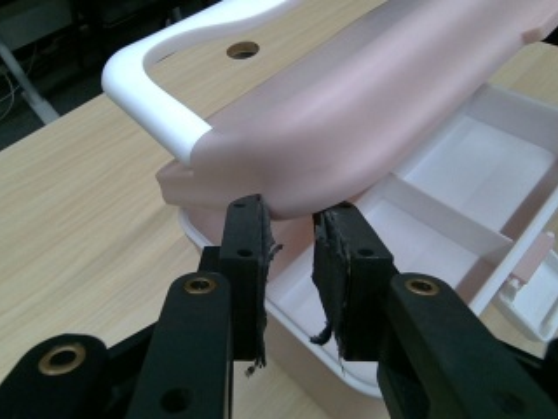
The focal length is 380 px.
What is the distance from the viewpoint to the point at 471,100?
274mm

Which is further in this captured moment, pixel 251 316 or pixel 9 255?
pixel 9 255

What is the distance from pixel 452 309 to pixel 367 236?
0.02 meters

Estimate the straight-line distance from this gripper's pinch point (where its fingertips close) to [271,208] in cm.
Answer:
1.0

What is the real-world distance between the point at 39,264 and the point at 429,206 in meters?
0.35

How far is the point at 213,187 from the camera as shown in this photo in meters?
0.15

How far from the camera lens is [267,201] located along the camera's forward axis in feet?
0.38

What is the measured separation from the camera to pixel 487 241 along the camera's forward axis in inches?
8.10

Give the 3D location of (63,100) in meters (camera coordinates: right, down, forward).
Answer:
(-0.947, -0.479, 1.605)

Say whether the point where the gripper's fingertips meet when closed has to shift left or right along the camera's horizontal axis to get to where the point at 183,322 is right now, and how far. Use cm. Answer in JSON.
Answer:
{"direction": "left", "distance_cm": 1.9}

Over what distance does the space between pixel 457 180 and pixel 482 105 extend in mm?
66

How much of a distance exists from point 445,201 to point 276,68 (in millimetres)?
362

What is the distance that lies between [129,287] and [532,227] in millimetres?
301

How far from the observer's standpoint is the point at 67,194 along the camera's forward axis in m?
0.41

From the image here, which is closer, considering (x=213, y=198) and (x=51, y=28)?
(x=213, y=198)

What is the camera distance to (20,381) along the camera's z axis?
0.05 metres

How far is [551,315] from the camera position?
0.638 feet

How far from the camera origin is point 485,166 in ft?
0.83

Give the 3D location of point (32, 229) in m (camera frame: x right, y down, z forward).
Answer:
(-0.260, 0.021, 0.382)

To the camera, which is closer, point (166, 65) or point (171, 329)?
point (171, 329)

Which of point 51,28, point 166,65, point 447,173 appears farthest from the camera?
point 51,28

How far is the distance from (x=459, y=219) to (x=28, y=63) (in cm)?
201.5

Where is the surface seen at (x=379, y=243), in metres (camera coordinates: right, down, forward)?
(0.021, 0.007, 0.083)

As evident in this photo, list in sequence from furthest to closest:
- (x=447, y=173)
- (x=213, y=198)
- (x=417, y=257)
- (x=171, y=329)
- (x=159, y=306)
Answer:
(x=159, y=306)
(x=447, y=173)
(x=417, y=257)
(x=213, y=198)
(x=171, y=329)

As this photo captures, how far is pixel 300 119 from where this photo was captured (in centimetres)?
9.6

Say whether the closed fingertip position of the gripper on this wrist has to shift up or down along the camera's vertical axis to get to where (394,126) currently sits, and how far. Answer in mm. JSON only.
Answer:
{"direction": "up", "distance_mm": 32}

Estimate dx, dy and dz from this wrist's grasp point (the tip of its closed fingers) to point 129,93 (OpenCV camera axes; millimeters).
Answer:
(-72, -61, 56)
